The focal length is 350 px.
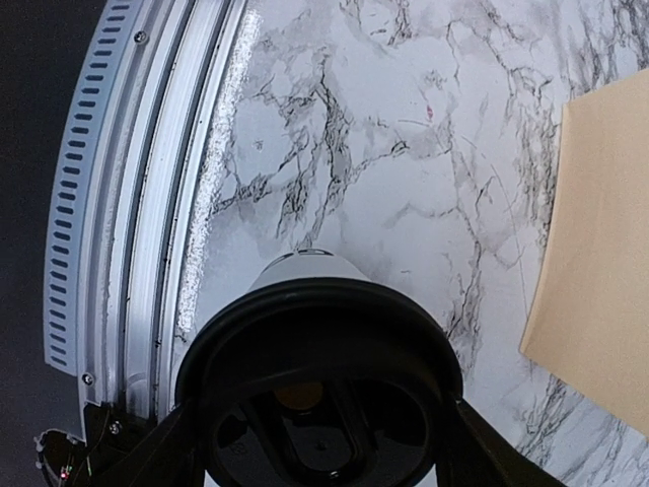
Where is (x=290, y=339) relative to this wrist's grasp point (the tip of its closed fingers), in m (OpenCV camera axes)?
(-0.007, -0.028, -0.012)

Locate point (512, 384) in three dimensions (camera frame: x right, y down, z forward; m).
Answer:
(0.165, 0.120, 0.246)

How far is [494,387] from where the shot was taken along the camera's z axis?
24.5 cm

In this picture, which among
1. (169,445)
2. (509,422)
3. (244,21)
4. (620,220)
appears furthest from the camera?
(509,422)

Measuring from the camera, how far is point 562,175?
229mm

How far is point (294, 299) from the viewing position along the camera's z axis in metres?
0.087

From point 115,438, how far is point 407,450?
0.920 feet

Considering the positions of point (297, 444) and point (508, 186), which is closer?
point (297, 444)

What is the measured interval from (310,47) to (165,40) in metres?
0.110

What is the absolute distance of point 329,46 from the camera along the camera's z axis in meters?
0.219

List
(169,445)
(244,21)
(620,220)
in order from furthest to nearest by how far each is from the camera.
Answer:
1. (244,21)
2. (620,220)
3. (169,445)

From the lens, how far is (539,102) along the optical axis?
8.97 inches

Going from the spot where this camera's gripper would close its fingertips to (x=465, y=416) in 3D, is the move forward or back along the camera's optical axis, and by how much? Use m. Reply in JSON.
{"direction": "back", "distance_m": 0.017}

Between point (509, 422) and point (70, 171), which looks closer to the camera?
point (70, 171)

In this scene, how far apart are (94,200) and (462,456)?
0.877 ft

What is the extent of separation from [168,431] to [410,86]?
0.786 ft

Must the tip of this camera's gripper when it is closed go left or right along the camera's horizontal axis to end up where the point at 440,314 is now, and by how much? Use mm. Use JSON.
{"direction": "right", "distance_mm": 88}

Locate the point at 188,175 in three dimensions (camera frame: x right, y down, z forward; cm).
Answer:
(-8.7, -4.5, 22.5)

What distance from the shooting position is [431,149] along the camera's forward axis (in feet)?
0.747

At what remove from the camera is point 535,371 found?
24.6 centimetres

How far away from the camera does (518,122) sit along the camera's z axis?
0.228 m

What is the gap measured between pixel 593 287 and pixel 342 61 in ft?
0.746

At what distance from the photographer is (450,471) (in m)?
0.078

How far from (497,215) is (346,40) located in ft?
0.548

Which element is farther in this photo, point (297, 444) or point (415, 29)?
point (415, 29)

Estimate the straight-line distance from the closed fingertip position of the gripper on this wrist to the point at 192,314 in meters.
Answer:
0.163

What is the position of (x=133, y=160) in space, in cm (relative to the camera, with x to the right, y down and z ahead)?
(-13.1, -5.8, 22.4)
